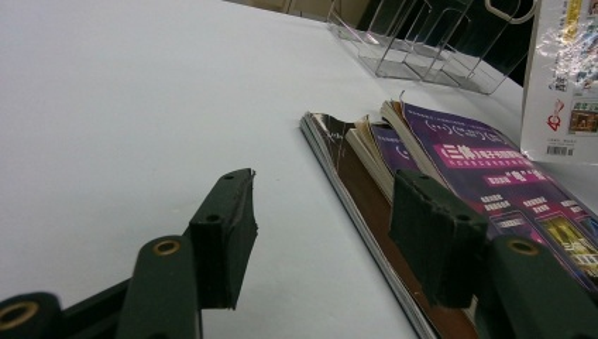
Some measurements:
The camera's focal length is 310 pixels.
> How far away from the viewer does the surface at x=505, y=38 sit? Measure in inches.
16.6
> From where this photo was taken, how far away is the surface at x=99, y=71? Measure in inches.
8.1
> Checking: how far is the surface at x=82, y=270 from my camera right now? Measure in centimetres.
11.8
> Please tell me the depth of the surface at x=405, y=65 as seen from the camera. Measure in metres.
0.417
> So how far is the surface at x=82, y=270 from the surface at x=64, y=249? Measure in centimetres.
1.3
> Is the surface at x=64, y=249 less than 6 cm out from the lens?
no
